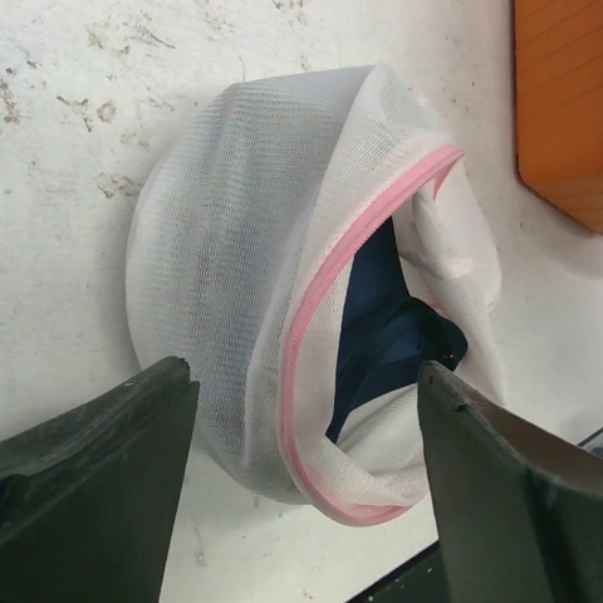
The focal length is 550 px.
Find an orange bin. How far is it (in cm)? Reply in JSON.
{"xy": [581, 37], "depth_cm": 44.2}
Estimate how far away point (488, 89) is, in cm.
47.7
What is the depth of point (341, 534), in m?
0.302
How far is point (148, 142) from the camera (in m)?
0.245
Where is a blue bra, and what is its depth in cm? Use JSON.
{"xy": [396, 336], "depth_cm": 27.0}
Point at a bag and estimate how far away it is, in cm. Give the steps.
Pixel: (233, 250)
Edges: (285, 76), (344, 523)
Apparent size = sqrt((344 - 285)^2 + (523 - 76)^2) = 451 px
Actual size ≈ 16.8 cm
Depth = focal length * actual size / apparent size = 550 * 16.8 / 451 = 20.5 cm
